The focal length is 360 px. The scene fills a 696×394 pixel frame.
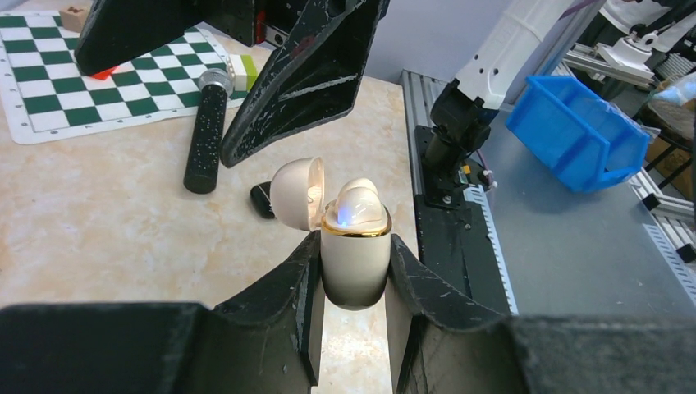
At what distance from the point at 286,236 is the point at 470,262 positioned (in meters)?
0.256

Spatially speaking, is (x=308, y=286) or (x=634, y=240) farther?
(x=634, y=240)

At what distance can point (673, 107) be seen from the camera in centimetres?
166.1

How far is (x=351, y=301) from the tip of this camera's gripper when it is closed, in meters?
0.041

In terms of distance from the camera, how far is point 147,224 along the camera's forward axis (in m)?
0.406

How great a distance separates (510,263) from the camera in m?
0.518

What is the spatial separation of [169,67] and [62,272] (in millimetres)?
392

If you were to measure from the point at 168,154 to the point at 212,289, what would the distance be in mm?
213

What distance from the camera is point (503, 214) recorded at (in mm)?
586

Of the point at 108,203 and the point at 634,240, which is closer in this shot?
the point at 108,203

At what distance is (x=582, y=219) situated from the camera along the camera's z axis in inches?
25.00

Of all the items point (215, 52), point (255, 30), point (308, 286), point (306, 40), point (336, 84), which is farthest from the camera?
point (215, 52)

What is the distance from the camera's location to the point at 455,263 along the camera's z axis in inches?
19.34

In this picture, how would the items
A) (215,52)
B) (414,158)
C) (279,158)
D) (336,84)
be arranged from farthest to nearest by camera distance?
(215,52) > (414,158) > (279,158) > (336,84)

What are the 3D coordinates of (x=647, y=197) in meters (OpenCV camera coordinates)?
(0.606, 0.001, 0.721)

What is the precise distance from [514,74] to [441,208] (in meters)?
0.213

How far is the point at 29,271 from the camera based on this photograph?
0.341m

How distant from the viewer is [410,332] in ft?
0.225

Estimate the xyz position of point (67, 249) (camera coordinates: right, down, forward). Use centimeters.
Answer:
(-29.7, 5.5, 36.4)

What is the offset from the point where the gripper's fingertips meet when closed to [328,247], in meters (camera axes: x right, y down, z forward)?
(-0.008, -0.004, -0.041)

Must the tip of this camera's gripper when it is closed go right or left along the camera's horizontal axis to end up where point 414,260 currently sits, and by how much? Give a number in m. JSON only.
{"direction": "right", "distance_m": 0.019}

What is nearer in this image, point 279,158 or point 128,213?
point 128,213

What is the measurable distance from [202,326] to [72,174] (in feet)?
1.644

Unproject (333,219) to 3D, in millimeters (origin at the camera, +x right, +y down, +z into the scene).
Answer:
(-6, 7, 108)

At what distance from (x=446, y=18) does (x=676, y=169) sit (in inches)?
65.09

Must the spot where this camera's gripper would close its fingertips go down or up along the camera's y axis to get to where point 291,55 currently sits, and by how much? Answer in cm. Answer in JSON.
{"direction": "up", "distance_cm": 7.8}

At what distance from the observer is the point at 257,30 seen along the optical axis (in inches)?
8.08
